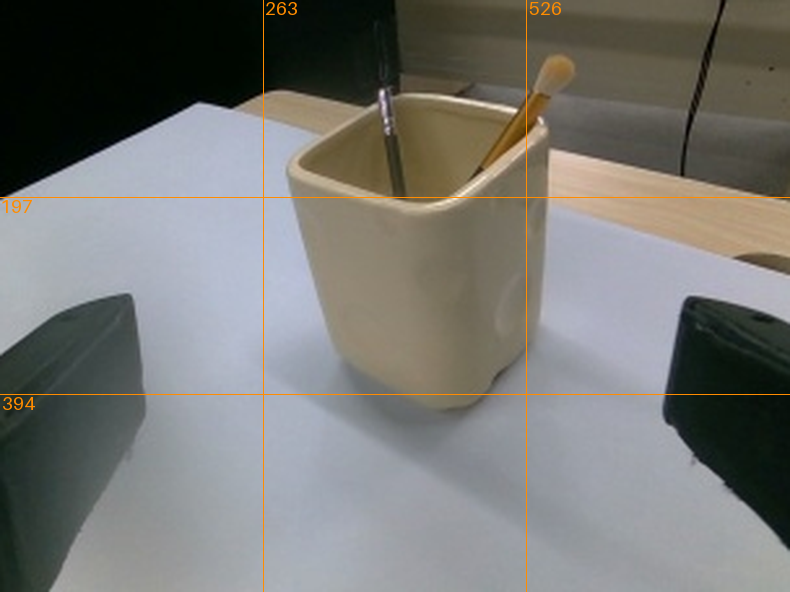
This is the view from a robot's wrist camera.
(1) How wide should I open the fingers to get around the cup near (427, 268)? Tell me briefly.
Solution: 9.7 centimetres or so.
